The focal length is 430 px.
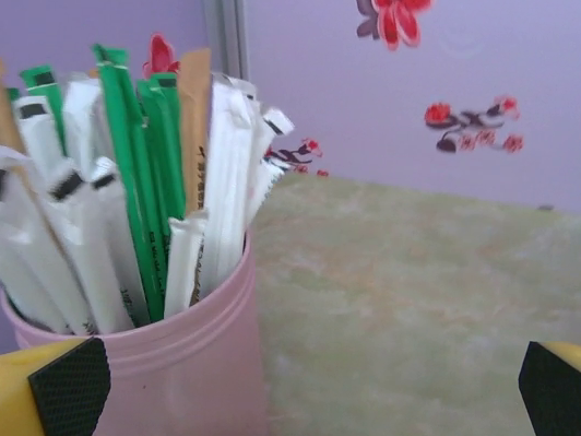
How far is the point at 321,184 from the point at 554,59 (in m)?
0.30

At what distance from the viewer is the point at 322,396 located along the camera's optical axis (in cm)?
30.9

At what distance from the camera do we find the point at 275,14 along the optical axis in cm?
50.5

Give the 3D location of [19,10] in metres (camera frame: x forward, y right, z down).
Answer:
(0.293, -0.185, -0.142)

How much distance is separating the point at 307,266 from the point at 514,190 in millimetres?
283

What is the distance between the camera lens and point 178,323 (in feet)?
0.55

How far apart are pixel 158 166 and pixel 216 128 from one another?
0.101 ft

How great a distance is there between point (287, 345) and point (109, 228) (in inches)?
8.64

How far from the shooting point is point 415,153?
535 mm

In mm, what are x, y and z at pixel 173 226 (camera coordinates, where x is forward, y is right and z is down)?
(153, -41, 3)

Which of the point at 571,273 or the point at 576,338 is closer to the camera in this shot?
the point at 576,338

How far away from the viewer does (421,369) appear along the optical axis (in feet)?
1.06

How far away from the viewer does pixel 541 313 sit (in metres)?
0.37

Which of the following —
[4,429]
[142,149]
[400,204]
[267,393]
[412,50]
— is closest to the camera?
[4,429]

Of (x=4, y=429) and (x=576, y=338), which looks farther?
(x=576, y=338)

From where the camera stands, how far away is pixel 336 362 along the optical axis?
33.3 cm

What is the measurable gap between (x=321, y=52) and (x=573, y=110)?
0.951 ft

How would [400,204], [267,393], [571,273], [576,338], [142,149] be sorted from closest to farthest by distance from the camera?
[142,149]
[267,393]
[576,338]
[571,273]
[400,204]

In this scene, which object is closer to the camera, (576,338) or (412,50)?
(576,338)

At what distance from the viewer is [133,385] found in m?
0.17

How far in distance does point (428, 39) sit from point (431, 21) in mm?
19

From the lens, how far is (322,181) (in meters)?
0.58

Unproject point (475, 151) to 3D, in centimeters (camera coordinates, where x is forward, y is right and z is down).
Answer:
(50.6, 22.4, -8.1)
